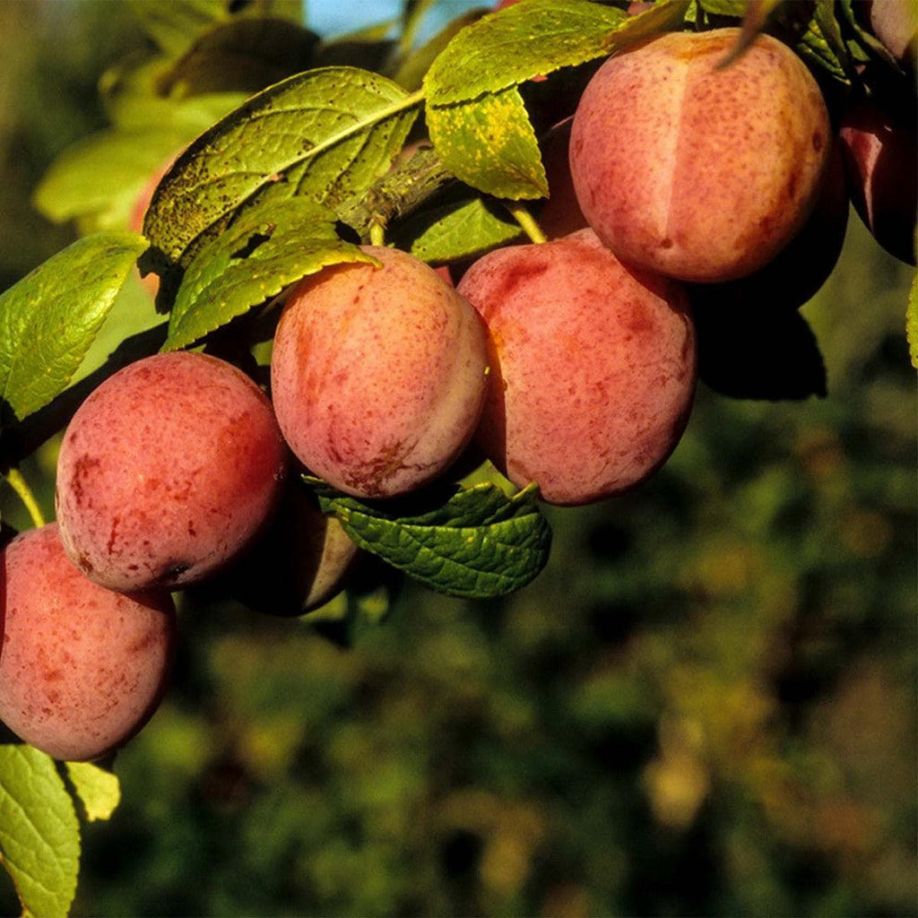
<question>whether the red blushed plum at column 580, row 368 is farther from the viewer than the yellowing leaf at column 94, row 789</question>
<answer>No.</answer>
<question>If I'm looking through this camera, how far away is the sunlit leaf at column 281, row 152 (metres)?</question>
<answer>0.318m or so.</answer>
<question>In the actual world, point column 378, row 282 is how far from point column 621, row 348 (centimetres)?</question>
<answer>4.2cm or so.</answer>
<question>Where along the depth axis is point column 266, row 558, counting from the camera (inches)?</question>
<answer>It's 12.8in away.</answer>
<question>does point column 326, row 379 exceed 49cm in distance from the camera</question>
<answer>No.</answer>
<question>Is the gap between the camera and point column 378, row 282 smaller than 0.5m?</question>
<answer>Yes.</answer>
